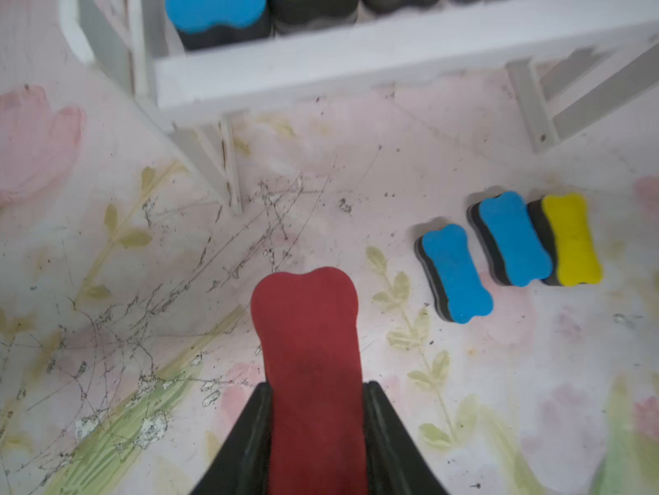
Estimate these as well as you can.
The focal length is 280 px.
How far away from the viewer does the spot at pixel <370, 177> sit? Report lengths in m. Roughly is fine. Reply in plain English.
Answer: The z-distance from the camera to the spot at pixel <370, 177> is 0.25m.
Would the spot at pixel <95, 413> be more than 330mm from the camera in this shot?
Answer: No.
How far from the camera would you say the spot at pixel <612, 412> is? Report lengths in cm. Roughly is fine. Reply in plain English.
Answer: From the viewpoint of this photo, the spot at pixel <612, 412> is 24cm away.
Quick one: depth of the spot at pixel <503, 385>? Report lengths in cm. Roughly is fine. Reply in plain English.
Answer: Looking through the camera, the spot at pixel <503, 385> is about 23cm away.
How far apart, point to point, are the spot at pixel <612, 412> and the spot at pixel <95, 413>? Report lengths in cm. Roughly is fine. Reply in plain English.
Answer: Measured point to point, the spot at pixel <612, 412> and the spot at pixel <95, 413> are 41cm apart.
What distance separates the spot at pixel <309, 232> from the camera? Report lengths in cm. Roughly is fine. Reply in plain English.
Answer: Along the camera's viewing axis, the spot at pixel <309, 232> is 24cm out.
